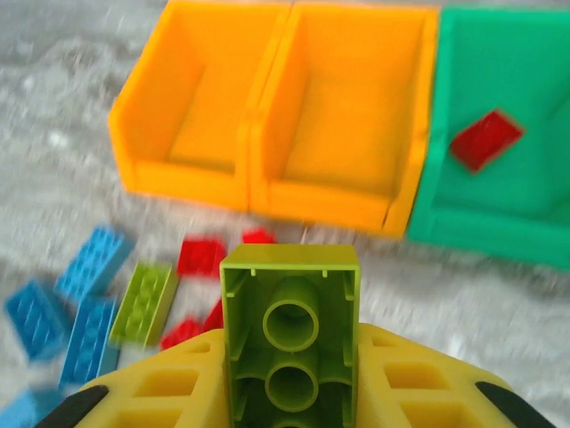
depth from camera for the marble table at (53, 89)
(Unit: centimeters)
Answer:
Seen from the camera, the marble table at (53, 89) lies at a depth of 41.4 centimetres.
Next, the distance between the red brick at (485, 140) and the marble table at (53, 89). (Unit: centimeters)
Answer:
Measured point to point, the red brick at (485, 140) and the marble table at (53, 89) are 47.0 centimetres apart.
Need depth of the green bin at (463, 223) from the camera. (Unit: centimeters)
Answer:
The camera's distance to the green bin at (463, 223) comes out to 23.7 centimetres.
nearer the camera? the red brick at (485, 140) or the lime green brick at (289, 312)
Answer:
Comparing how far the red brick at (485, 140) and the lime green brick at (289, 312) are from the camera, the nearer is the lime green brick.
